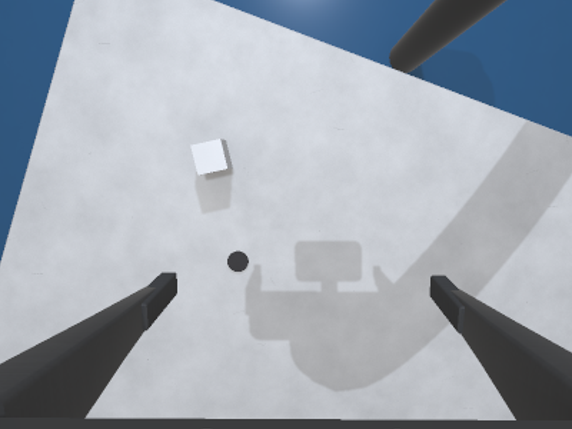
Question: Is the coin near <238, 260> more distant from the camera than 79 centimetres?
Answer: No.

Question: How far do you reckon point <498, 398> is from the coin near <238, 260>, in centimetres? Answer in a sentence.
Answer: In the real scene, point <498, 398> and the coin near <238, 260> are separated by 34.9 centimetres, point to point.

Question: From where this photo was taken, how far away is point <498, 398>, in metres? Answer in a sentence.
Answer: The estimated depth of point <498, 398> from the camera is 0.434 metres.

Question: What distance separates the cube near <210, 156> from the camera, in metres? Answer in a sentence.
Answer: Seen from the camera, the cube near <210, 156> lies at a depth of 0.369 metres.

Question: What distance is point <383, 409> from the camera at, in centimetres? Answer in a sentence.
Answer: In this image, the depth of point <383, 409> is roughly 43.9 centimetres.

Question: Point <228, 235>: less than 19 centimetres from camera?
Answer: No.

